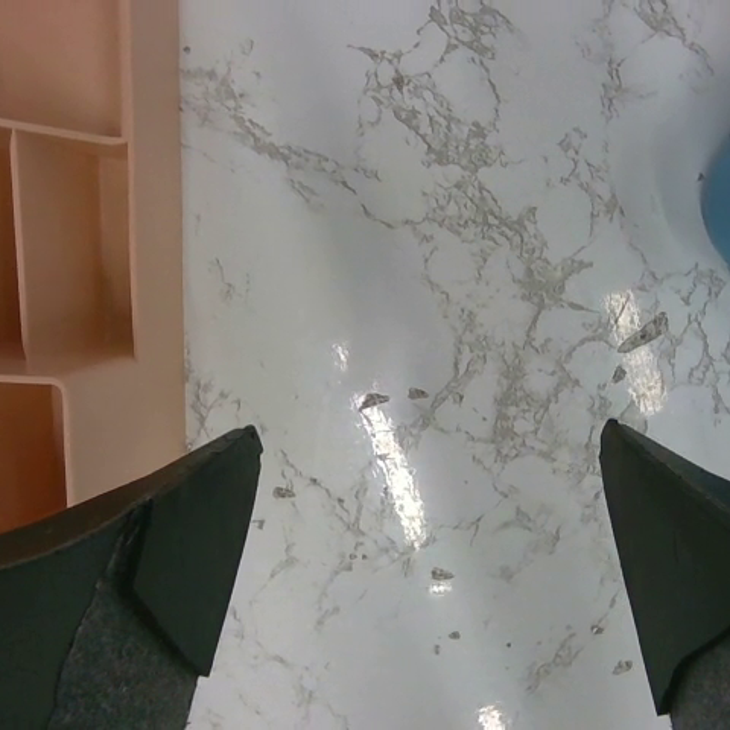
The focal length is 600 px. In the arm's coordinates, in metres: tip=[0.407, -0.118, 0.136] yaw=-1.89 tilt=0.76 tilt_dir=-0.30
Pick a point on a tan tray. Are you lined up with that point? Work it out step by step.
Tan tray: at (63, 387)
Where the gripper would land, going straight down: (437, 376)
Gap right in the image ~ -0.115 m
Gap up in the image ~ 0.009 m
Image right, in the arm's axes = (cos(yaw), sin(yaw)) = (cos(-1.89), sin(-1.89)) = (-0.314, -0.949)
Image up, in the arm's axes = (-sin(yaw), cos(yaw)) = (0.949, -0.314)
Move = gap right * image right + gap up * image up = -0.115 * (-0.314, -0.949) + 0.009 * (0.949, -0.314) = (0.045, 0.106) m
Target = tip + move = (0.407, -0.118) + (0.045, 0.106) = (0.452, -0.012) m
Distance to move = sqrt(0.045**2 + 0.106**2) = 0.115 m
Lined up (within 0.02 m)? 0.115 >= 0.02, so no
